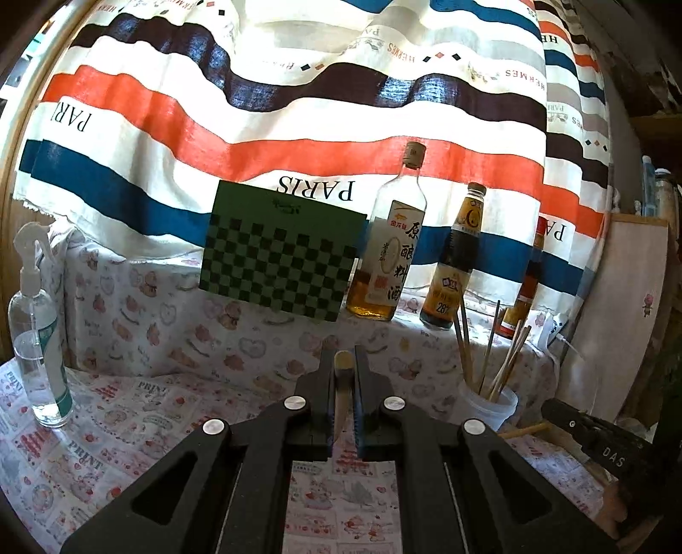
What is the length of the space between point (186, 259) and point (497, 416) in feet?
1.614

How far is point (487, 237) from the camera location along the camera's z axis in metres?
0.372

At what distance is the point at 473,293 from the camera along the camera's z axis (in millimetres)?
391

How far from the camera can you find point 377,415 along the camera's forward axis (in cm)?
7.2

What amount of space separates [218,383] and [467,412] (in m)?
0.351

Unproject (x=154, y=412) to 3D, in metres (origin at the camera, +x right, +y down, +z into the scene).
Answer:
(-0.221, 0.153, 0.229)

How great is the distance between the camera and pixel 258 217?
0.269 meters

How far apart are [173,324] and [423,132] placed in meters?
0.453

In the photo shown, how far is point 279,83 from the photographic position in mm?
325

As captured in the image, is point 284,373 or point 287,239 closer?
point 287,239

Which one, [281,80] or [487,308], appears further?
[487,308]

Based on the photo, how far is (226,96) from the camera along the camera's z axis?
30.4 cm

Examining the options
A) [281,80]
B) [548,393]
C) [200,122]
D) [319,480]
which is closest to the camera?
[319,480]

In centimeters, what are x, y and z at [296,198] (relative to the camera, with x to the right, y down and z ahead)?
(-4.6, -9.3, 26.9)

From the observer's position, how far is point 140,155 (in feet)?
0.848

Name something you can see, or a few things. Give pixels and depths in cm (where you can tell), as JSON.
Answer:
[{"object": "cup", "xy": [486, 405], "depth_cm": 27.3}, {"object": "wooden chopstick", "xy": [342, 384]}, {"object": "clear spray bottle", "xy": [36, 337]}]

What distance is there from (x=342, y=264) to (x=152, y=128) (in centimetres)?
32.8

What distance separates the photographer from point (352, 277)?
0.379 metres
